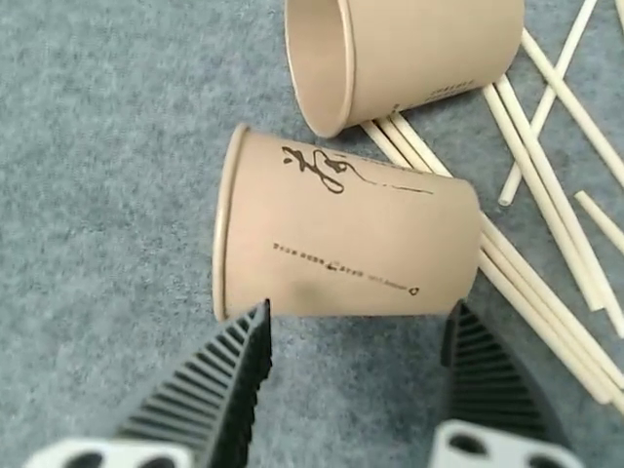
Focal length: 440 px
Operator: Is distance camera to the spot at pixel (x=200, y=181) smaller than 50 cm? Return a boolean.
Robot: True
Operator: So how far away from us is the spot at pixel (x=223, y=152) in this picture (cm)?
Robot: Roughly 22.2 cm.
Operator: From the spot at pixel (x=223, y=152), how far is the spot at pixel (x=200, y=181) (cm)?
Robot: Roughly 1.9 cm.
Operator: Distance from the spot at pixel (x=575, y=421) to the spot at pixel (x=487, y=286) (cm)?
Robot: Roughly 6.2 cm.
Operator: Say whether the spot at pixel (x=487, y=286) sits closer to the lens than the spot at pixel (x=346, y=306) does. Return a boolean.
Robot: False
Operator: Between the spot at pixel (x=250, y=295) and the spot at pixel (x=575, y=421), what's closest to the camera?
Robot: The spot at pixel (x=250, y=295).
